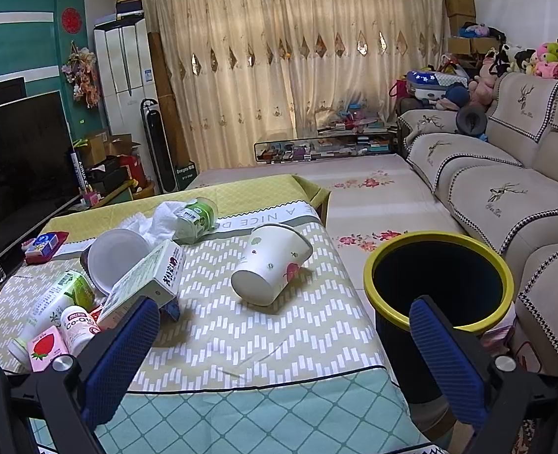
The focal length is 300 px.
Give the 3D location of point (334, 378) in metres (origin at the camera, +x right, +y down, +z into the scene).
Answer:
(0.047, 0.131, 0.236)

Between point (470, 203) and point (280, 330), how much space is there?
1187mm

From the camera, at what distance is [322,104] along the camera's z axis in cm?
279.5

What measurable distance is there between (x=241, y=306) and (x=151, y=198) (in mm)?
400

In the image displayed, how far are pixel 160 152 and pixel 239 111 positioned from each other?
0.90 metres

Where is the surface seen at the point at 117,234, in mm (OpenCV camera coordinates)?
(-209, 11, 355)

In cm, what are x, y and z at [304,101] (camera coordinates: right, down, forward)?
(25.3, -123.6, 281.0)

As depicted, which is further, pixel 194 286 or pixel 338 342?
pixel 194 286

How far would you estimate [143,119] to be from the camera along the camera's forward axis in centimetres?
230.8

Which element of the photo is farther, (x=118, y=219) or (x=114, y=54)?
(x=114, y=54)

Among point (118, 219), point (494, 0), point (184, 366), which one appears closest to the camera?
point (184, 366)

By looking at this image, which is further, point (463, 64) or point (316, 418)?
point (463, 64)

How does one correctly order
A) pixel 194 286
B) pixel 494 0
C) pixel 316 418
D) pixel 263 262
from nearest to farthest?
pixel 316 418, pixel 263 262, pixel 194 286, pixel 494 0

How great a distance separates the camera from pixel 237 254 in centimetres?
43.2

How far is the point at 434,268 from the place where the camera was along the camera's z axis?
0.48 m

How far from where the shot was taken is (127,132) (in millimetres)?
2436

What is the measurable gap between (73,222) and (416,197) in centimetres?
168.8

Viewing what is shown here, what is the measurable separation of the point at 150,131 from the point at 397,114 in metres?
2.22

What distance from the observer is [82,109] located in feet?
6.97

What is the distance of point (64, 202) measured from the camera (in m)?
1.81

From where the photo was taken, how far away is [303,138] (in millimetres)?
2837

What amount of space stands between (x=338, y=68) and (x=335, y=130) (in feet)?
2.03

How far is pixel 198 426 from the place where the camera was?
20.6cm
